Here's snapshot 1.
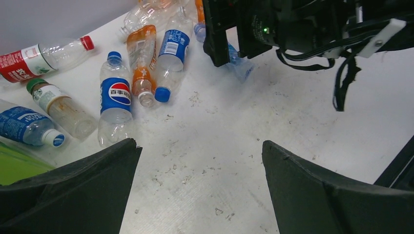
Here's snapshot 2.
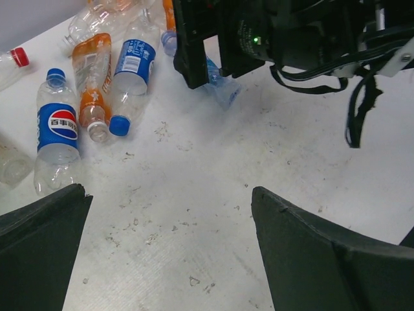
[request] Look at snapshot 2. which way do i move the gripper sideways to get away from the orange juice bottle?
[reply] Right.
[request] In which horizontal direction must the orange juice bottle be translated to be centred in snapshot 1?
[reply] Right.
